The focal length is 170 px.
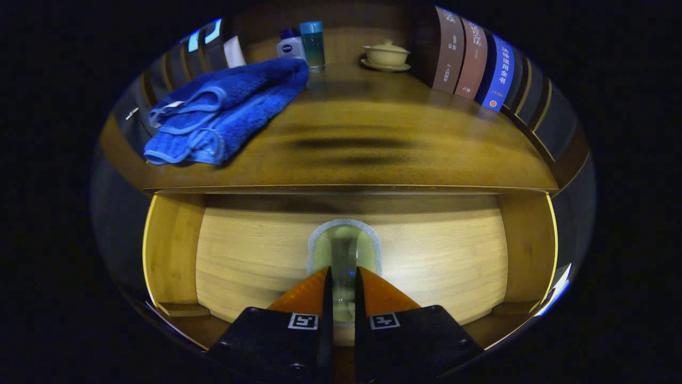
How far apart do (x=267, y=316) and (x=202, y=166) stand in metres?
0.141

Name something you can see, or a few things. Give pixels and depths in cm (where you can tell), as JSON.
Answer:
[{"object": "open drawer", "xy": [170, 250]}, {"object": "desk", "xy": [373, 144], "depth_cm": 11.5}]

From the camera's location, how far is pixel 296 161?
10.9cm

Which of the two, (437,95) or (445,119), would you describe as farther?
(437,95)

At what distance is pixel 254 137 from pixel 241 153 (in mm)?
22

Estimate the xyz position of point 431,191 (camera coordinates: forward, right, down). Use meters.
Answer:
(0.100, 0.054, -0.006)

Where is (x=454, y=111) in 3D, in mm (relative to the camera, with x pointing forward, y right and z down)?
(144, 124, -114)

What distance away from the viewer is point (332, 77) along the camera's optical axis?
189mm

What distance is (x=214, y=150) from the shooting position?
91mm

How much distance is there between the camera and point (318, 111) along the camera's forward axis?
0.140 meters

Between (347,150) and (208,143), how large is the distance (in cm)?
10.2

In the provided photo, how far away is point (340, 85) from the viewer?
17.1 centimetres

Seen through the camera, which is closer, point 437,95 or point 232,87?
point 232,87

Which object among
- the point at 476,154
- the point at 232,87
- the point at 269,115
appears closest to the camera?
the point at 232,87

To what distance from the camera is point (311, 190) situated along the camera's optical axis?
10.2 centimetres

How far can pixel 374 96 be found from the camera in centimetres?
15.3

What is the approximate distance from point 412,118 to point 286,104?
125 millimetres

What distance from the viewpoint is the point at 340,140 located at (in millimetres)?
118
